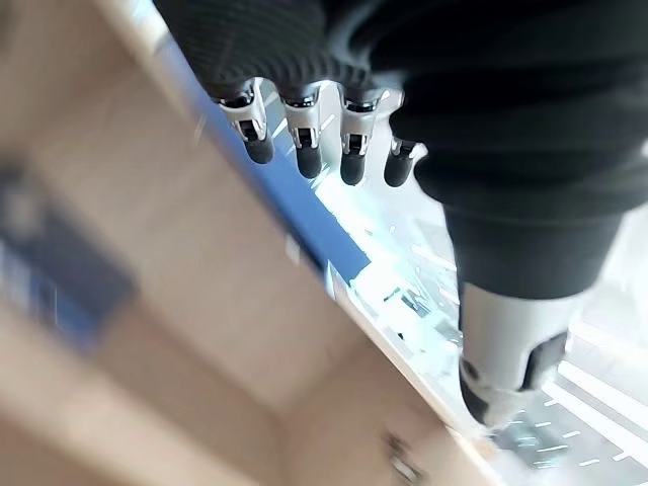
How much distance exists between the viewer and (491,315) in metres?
0.069

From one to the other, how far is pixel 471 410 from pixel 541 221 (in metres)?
0.060

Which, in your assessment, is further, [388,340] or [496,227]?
[388,340]

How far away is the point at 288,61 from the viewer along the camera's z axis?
0.073m

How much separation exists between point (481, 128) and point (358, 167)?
0.136m

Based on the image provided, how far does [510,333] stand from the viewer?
69 mm

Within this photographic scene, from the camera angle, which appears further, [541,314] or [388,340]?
[388,340]

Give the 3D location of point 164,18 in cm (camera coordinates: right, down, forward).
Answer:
(-3.6, -5.3, 6.9)

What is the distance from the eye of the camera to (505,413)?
81 millimetres

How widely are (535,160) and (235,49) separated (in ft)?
0.213

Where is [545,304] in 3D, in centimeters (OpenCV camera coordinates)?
(4.2, 0.9, 6.2)

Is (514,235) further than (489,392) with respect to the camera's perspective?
No

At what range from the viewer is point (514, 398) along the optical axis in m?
0.077

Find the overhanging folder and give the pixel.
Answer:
(305,217)

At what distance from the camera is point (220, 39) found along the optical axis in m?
0.068

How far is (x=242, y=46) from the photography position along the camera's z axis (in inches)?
2.73

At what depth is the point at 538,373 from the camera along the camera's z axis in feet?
0.238
